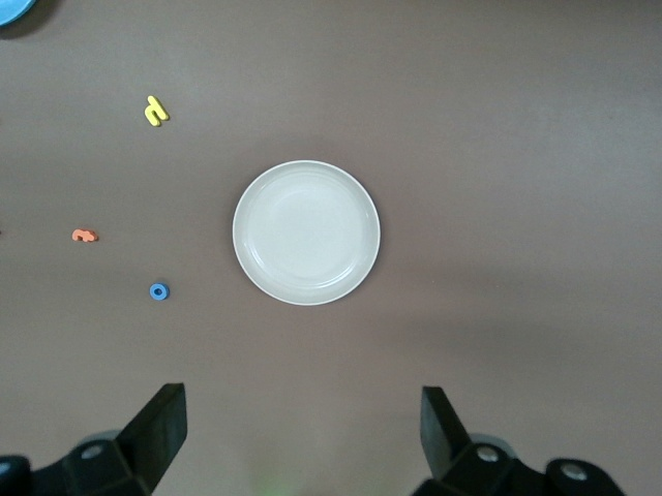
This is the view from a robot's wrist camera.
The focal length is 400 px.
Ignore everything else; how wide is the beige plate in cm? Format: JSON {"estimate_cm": 20.0}
